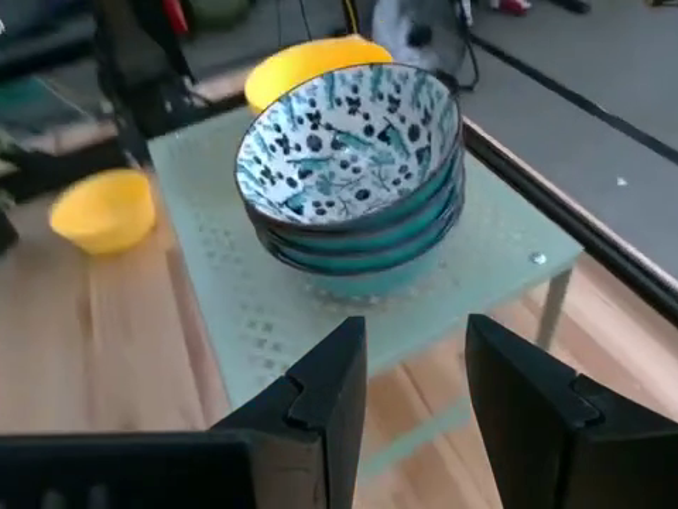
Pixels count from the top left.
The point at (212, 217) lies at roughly 35.6 centimeters from the camera.
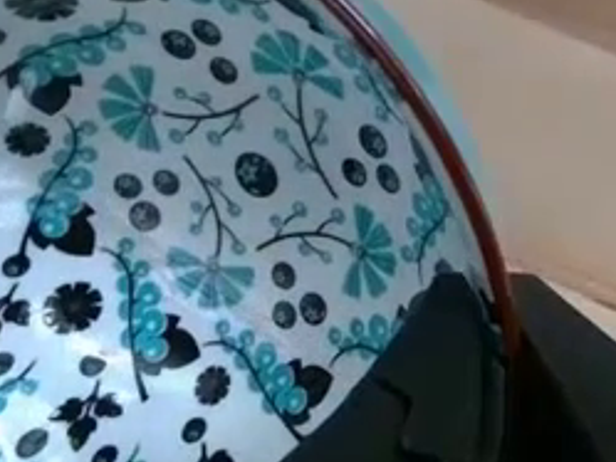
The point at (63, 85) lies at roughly 14.7 centimeters from the camera.
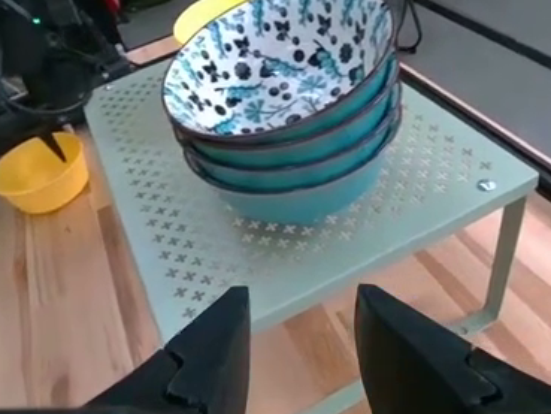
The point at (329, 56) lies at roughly 28.0 centimeters from the camera.
